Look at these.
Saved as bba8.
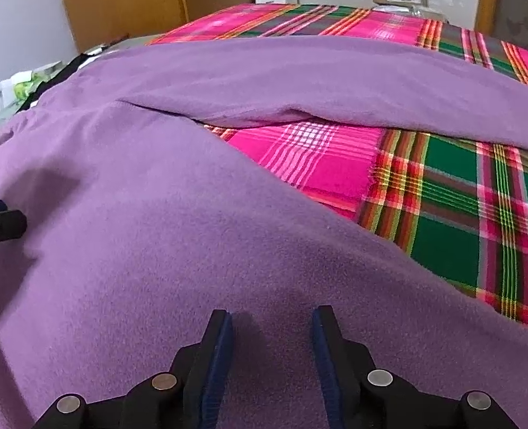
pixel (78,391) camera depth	108mm
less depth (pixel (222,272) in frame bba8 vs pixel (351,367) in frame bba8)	pixel (351,367) in frame bba8
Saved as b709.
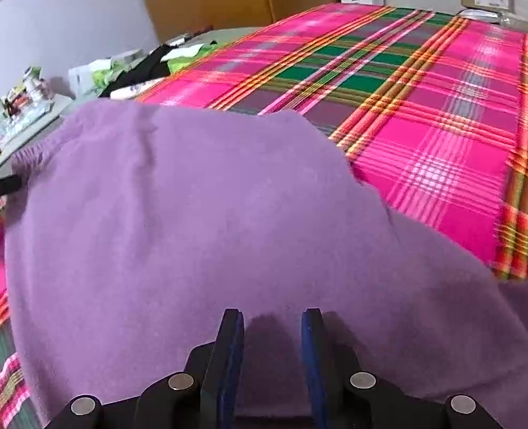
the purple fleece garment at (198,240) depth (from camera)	167mm
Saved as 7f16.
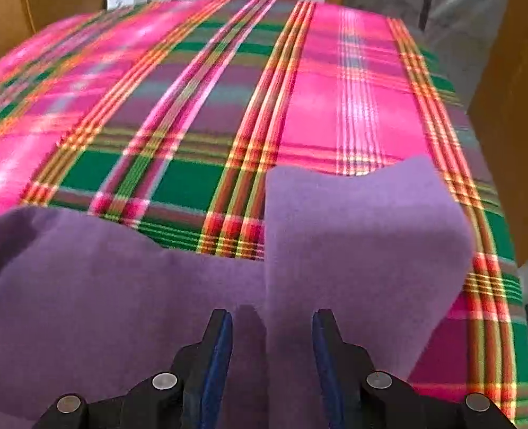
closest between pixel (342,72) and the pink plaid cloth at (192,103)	the pink plaid cloth at (192,103)
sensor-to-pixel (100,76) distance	299mm
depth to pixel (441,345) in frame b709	101mm
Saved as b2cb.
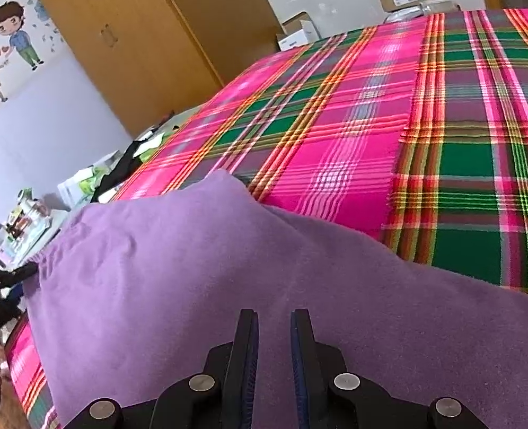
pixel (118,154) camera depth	1411mm
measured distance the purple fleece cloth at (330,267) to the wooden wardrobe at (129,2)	1310mm
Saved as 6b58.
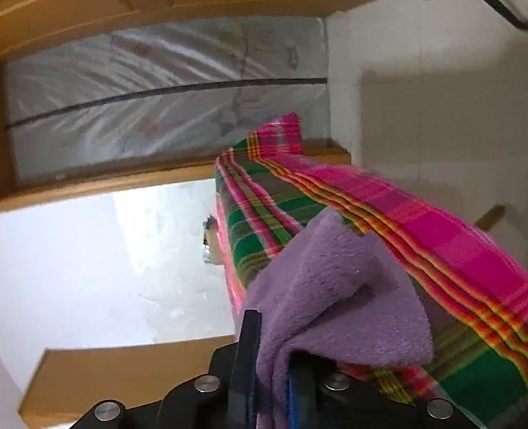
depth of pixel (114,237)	1578mm
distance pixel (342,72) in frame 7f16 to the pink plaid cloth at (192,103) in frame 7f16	146mm
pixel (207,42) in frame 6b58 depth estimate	1590mm
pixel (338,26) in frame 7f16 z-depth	385mm
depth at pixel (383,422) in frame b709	58mm
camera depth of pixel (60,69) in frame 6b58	1477mm
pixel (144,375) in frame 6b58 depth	1544mm
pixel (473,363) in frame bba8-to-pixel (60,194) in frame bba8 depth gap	100mm
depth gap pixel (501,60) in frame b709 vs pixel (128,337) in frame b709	148mm
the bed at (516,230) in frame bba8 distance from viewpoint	147mm
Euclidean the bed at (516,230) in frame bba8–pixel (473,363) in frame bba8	93mm
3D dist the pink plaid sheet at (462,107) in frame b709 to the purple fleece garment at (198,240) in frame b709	232mm
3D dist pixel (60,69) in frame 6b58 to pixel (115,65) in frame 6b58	355mm
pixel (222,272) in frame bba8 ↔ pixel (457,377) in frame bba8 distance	108mm
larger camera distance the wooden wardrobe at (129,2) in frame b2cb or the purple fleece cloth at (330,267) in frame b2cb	the wooden wardrobe
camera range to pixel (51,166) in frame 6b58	1636mm
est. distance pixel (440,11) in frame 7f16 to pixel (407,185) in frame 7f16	1547mm
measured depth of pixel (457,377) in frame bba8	97mm
